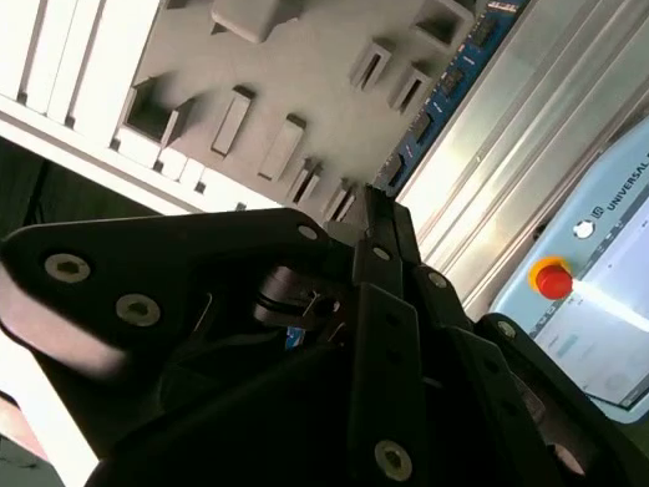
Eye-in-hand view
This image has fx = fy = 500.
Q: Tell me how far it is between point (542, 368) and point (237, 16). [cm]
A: about 21.7 cm
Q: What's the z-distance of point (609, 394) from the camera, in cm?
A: about 49.5 cm
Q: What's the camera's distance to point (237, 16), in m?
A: about 0.248 m
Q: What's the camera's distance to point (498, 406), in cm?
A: about 8.4 cm
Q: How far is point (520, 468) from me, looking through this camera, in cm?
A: about 7.2 cm
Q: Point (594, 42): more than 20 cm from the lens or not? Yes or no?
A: yes
